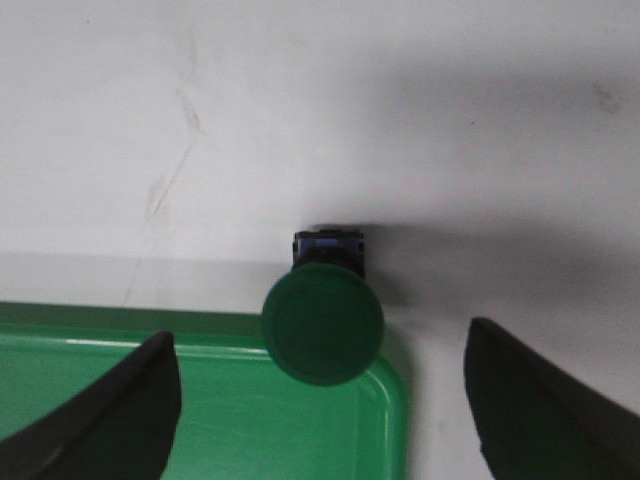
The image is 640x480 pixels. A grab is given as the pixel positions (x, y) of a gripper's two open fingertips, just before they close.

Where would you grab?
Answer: [[247, 288], [406, 312]]

